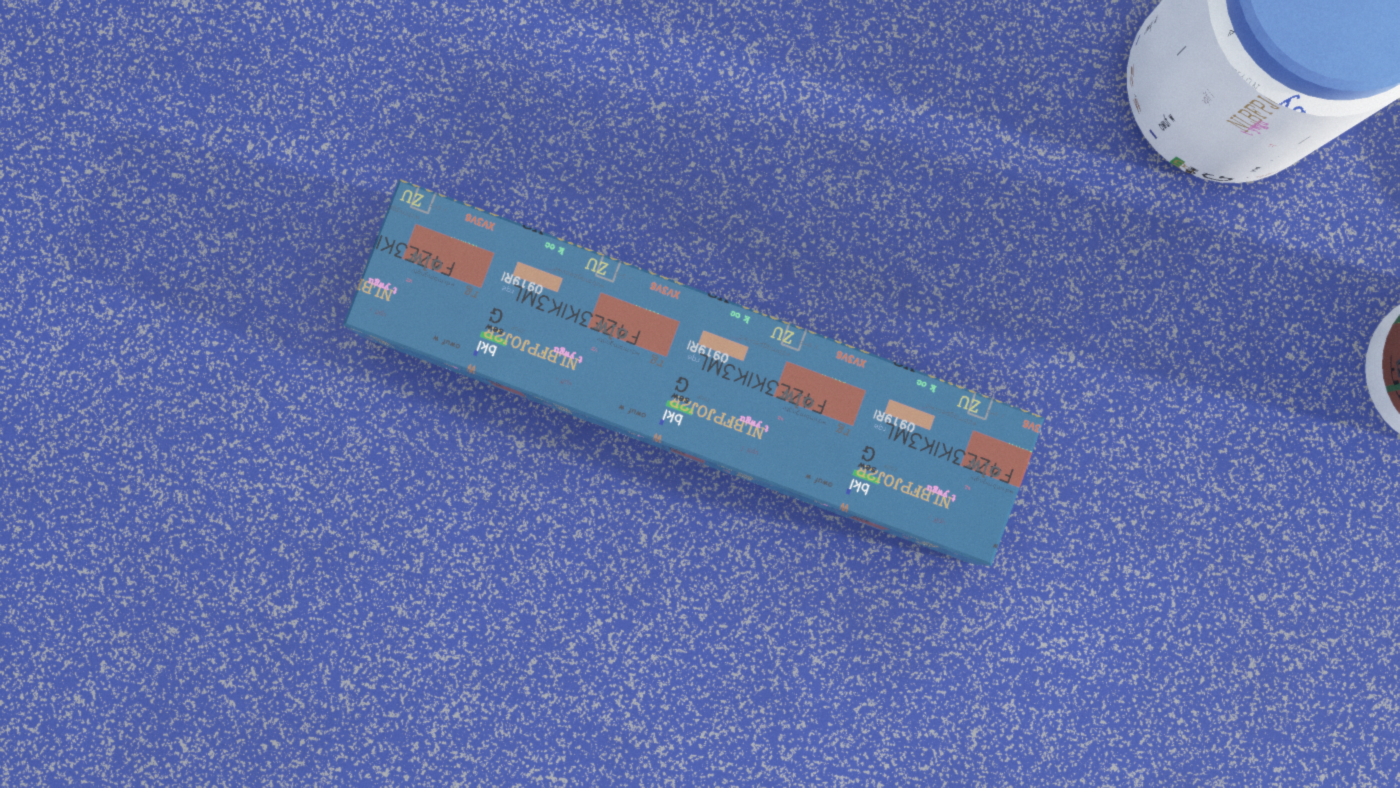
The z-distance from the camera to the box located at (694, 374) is 57.2 centimeters.
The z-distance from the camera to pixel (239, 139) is 61.6 centimeters.
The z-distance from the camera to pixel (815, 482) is 57.0 centimeters.
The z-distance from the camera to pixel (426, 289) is 57.4 centimeters.
